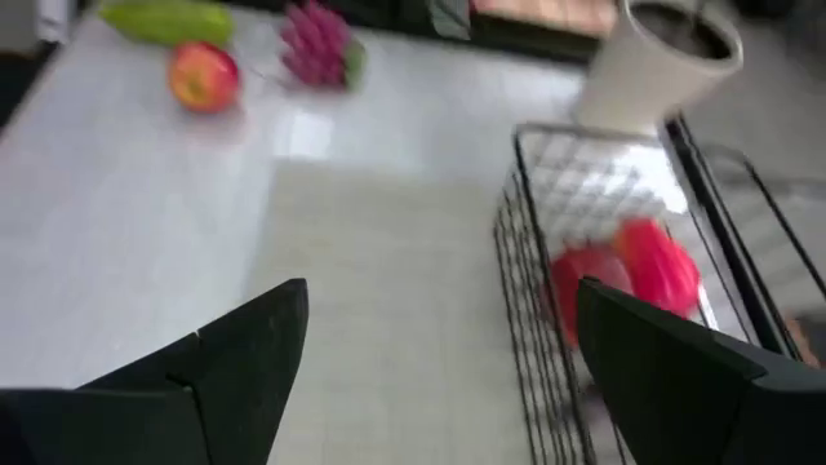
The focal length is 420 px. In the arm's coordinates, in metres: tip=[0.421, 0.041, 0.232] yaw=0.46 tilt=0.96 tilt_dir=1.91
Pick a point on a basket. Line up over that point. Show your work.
Basket: pixel (589, 184)
Spot straight below the gripper: (371, 436)
Error right in the picture ≈ 0.230 m
Error up in the picture ≈ 0.261 m
Picture right, in the arm's axes = (cos(yaw), sin(yaw)) = (cos(0.46), sin(0.46)) = (0.896, 0.444)
Picture up, in the arm's axes = (-sin(yaw), cos(yaw)) = (-0.444, 0.896)
Move = error right × picture right + error up × picture up = 0.230 × (0.896, 0.444) + 0.261 × (-0.444, 0.896) = (0.090, 0.336) m
Target = tip + move = (0.421, 0.041) + (0.090, 0.336) = (0.511, 0.377) m
Length of the move = √(0.090² + 0.336²) = 0.348 m
Lined up already (within 0.02 m)? 0.348 ≥ 0.02, so no
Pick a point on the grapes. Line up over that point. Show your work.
Grapes: pixel (312, 43)
Spot straight below the gripper: (371, 436)
Error right in the picture ≈ -0.084 m
Error up in the picture ≈ 0.354 m
Picture right, in the arm's axes = (cos(yaw), sin(yaw)) = (cos(0.46), sin(0.46)) = (0.896, 0.444)
Picture up, in the arm's axes = (-sin(yaw), cos(yaw)) = (-0.444, 0.896)
Move = error right × picture right + error up × picture up = -0.084 × (0.896, 0.444) + 0.354 × (-0.444, 0.896) = (-0.232, 0.280) m
Target = tip + move = (0.421, 0.041) + (-0.232, 0.280) = (0.189, 0.321) m
Length of the move = √((-0.232)² + 0.280²) = 0.364 m
Lined up already (within 0.02 m)? 0.364 ≥ 0.02, so no
